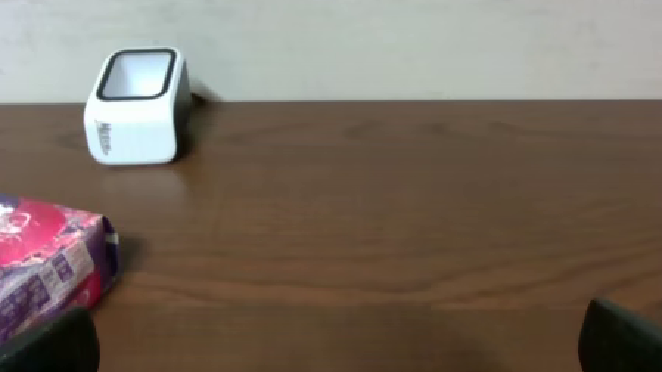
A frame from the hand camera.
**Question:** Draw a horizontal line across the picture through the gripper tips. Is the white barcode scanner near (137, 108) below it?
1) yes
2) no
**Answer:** 2

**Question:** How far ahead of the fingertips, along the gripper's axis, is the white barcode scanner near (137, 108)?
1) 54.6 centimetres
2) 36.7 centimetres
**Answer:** 2

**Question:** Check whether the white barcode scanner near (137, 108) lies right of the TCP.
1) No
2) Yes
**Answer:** 1

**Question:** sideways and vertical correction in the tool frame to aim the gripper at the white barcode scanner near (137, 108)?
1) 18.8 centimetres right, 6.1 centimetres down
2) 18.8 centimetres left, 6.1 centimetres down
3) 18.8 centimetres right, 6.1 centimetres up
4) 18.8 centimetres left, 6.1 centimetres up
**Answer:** 2

